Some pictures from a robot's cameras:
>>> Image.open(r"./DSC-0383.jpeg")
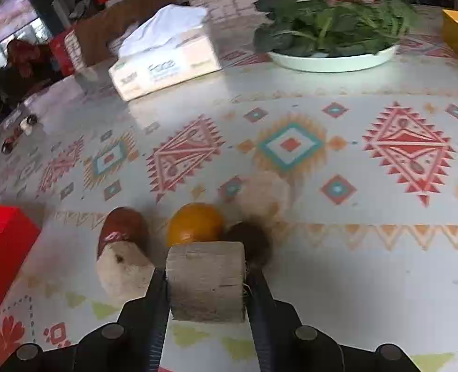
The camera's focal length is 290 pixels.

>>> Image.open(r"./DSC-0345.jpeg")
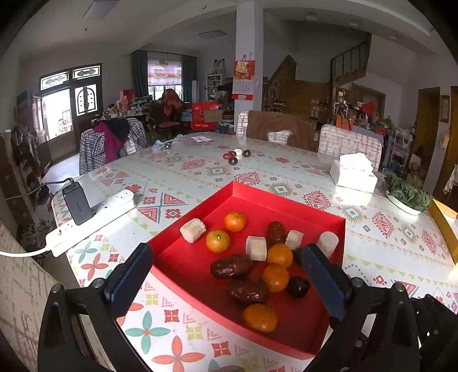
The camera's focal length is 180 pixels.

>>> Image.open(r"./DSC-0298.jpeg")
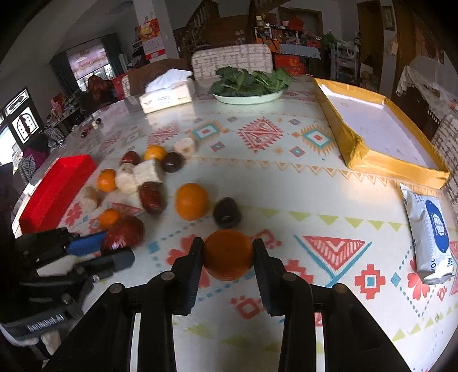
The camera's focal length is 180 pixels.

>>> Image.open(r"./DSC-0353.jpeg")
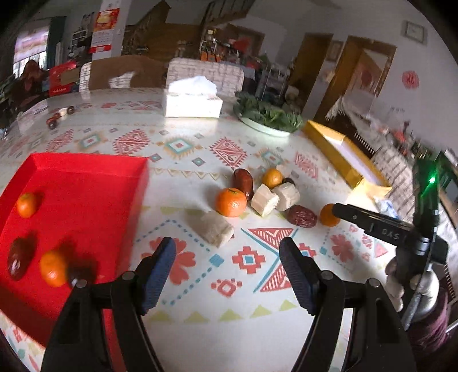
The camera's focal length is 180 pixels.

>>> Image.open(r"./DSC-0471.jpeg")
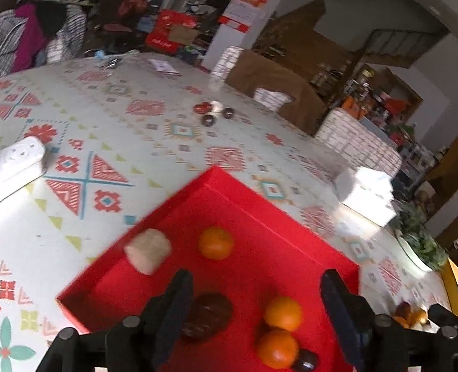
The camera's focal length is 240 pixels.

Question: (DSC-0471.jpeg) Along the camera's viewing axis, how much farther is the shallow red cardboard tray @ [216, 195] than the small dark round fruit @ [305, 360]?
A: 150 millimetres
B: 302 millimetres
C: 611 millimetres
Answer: A

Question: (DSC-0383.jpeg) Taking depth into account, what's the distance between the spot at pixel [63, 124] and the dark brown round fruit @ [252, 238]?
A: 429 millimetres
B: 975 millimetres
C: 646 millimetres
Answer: A

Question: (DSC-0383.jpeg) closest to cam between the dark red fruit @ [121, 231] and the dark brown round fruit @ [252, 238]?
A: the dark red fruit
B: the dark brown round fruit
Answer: B

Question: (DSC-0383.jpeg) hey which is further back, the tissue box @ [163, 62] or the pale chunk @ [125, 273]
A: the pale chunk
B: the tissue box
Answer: B

